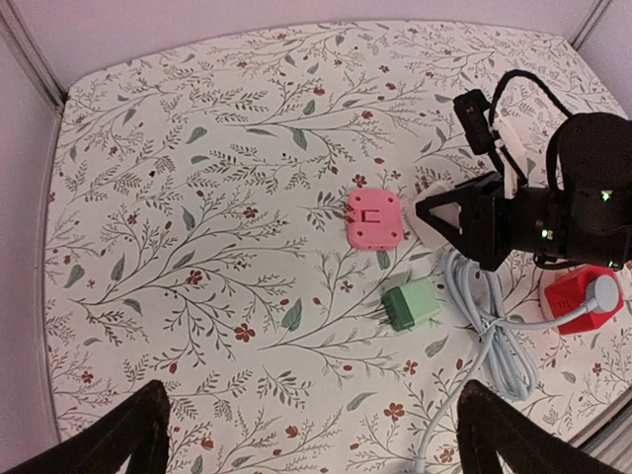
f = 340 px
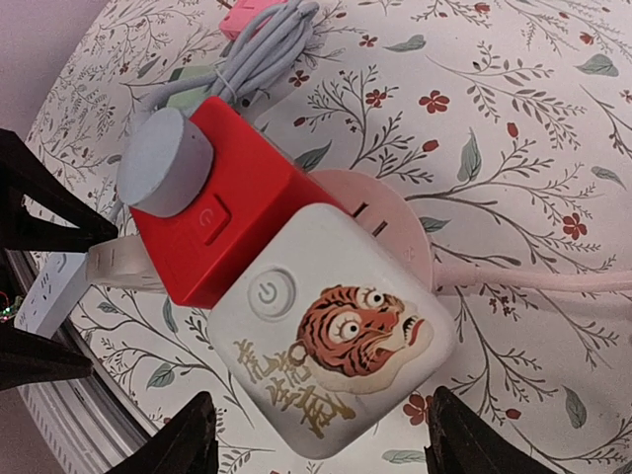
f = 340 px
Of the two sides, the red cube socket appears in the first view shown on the right.
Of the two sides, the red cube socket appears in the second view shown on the left.
